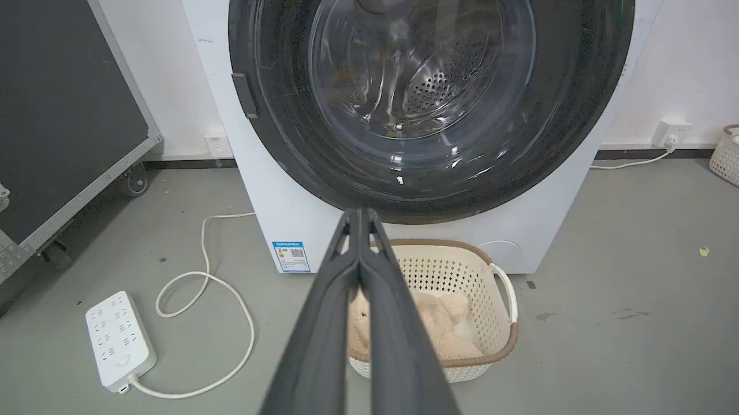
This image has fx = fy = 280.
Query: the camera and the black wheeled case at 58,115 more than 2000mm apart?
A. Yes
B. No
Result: B
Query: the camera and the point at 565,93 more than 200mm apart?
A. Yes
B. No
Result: A
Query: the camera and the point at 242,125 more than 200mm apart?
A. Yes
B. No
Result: A
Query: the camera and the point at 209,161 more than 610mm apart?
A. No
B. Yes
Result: B
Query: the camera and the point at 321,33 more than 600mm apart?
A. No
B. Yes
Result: A
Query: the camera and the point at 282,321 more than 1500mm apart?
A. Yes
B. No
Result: B
